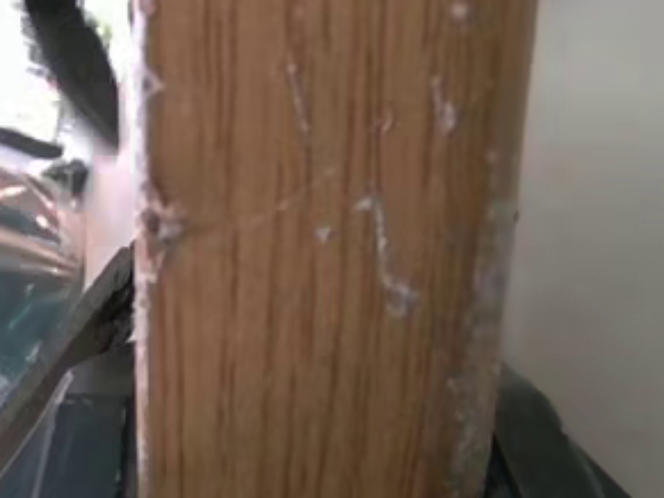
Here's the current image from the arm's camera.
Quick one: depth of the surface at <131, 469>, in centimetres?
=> Looks like 7.0 cm.
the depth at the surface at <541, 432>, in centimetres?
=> Close to 7.6 cm.
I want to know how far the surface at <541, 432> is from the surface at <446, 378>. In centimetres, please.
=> Best guess: 1.6 cm.
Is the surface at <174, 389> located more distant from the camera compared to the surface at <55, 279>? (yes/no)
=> no
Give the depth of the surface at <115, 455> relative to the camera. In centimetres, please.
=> It's 6.8 cm away.
